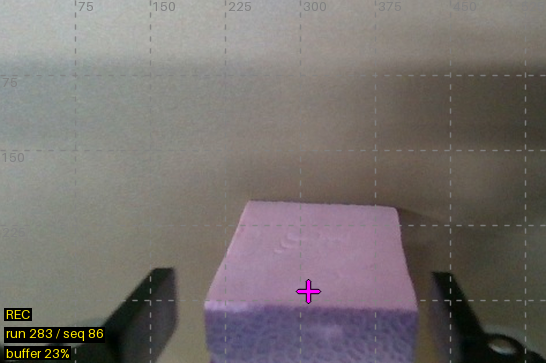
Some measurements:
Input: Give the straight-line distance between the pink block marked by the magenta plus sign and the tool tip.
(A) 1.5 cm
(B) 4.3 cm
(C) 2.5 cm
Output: (B) 4.3 cm
